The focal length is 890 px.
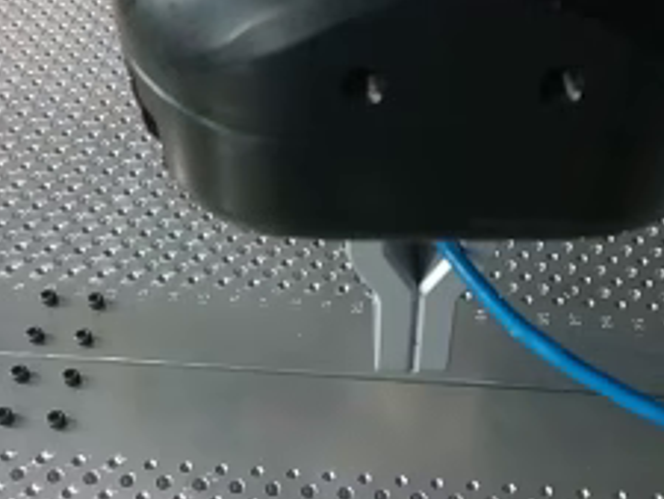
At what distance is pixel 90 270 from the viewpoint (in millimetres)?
596

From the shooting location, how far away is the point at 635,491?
484mm

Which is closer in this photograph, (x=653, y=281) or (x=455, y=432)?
(x=455, y=432)

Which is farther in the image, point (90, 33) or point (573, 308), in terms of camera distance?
point (90, 33)

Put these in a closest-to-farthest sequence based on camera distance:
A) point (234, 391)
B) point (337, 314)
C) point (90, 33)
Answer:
1. point (234, 391)
2. point (337, 314)
3. point (90, 33)

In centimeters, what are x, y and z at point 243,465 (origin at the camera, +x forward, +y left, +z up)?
(49.4, 4.9, -12.0)

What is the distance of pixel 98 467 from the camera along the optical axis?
1.617 ft

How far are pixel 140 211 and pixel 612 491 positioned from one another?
1.190 ft

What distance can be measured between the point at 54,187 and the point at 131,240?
8.2 centimetres

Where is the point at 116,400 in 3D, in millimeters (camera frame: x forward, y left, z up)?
(525, 127, -88)

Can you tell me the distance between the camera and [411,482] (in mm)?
487

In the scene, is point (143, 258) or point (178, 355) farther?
point (143, 258)

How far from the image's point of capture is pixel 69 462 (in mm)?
495

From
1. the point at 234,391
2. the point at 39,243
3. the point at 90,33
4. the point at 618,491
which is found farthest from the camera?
the point at 90,33

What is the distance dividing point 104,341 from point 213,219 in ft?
0.40

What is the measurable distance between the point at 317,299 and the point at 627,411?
0.664 ft

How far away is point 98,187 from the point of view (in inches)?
25.70

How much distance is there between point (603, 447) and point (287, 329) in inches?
7.95

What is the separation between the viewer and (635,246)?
24.25 inches

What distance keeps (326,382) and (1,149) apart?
32.2cm

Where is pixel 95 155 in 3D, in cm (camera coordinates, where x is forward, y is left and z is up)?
(67.7, 17.6, 7.0)

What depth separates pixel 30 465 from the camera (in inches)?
19.43

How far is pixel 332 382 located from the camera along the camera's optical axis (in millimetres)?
534
